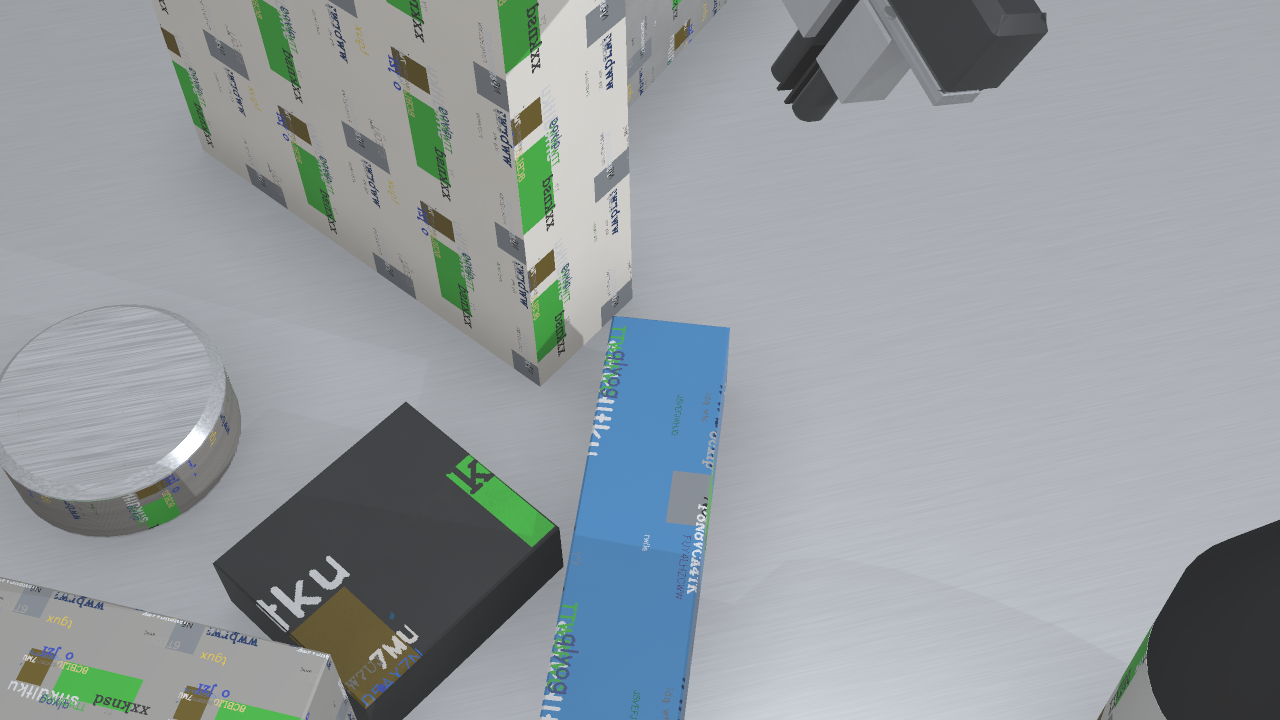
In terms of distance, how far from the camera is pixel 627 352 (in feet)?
1.868

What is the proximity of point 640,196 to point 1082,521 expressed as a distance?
224 millimetres

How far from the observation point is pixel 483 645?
54.5 cm

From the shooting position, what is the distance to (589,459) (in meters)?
0.543

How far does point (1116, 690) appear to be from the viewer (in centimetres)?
45.1

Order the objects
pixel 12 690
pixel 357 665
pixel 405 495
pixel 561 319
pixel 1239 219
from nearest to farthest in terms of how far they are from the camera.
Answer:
1. pixel 12 690
2. pixel 357 665
3. pixel 405 495
4. pixel 561 319
5. pixel 1239 219

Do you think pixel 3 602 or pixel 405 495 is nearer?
pixel 3 602

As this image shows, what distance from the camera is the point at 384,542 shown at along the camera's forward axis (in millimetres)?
535

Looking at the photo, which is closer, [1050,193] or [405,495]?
[405,495]

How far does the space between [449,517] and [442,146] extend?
126 millimetres

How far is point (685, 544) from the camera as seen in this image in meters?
0.524

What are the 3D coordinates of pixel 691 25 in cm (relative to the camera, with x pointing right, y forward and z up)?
(2.3, 70.7, 15.0)

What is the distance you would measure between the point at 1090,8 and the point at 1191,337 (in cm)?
18.7

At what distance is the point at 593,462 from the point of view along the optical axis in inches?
21.37

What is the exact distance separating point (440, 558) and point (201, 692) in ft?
0.319

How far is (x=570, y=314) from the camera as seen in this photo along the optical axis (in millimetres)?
593

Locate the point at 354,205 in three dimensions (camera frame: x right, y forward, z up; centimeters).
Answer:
(-11.1, 61.0, 6.0)

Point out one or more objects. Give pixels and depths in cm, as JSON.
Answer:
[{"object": "can", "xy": [117, 420], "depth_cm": 55.8}]
